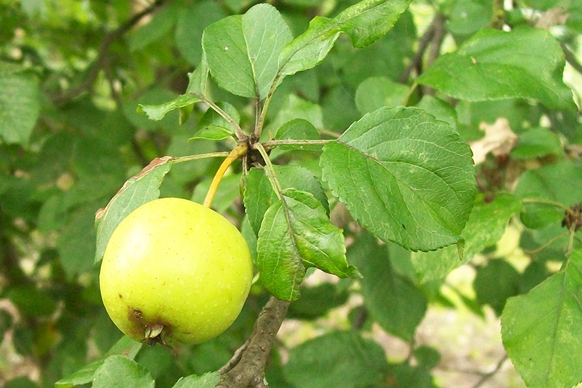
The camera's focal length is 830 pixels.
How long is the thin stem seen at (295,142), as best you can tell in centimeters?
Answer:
2.7 cm
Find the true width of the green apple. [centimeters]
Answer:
5.2 cm
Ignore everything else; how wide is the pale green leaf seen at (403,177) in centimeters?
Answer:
4.6 cm
